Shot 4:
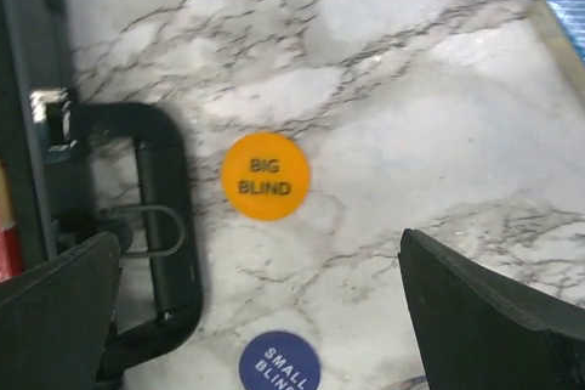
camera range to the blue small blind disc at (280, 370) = 278 mm
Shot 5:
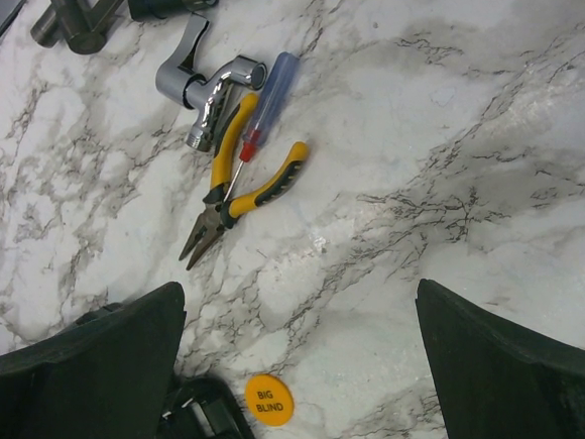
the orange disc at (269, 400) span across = 49 mm
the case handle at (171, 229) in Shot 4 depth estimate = 254 mm
